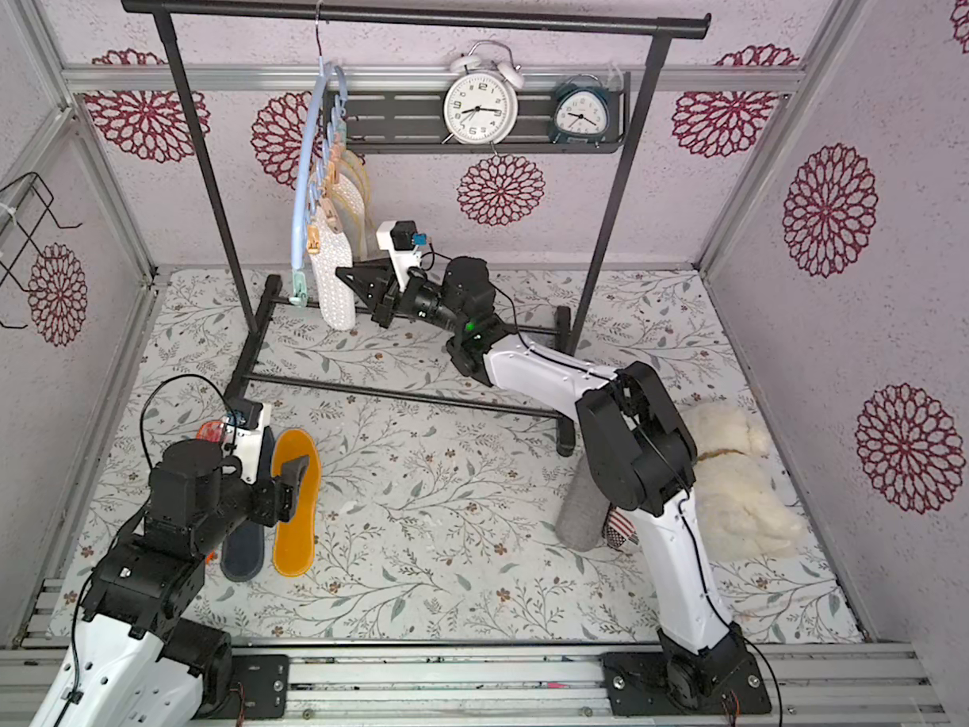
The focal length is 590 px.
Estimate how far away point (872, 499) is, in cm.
85.1
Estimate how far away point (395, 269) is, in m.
0.784
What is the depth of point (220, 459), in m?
0.579
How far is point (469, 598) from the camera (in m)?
0.827
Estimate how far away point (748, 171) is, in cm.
108.5
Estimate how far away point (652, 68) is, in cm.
62.6
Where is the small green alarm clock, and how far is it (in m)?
(582, 115), 0.915 m
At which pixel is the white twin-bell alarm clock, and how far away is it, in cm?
(480, 103), 89.1 cm
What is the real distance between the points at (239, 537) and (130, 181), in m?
0.684
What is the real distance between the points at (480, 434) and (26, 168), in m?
0.803
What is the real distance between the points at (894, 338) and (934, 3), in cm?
43.1
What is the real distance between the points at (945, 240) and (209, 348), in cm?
111.3
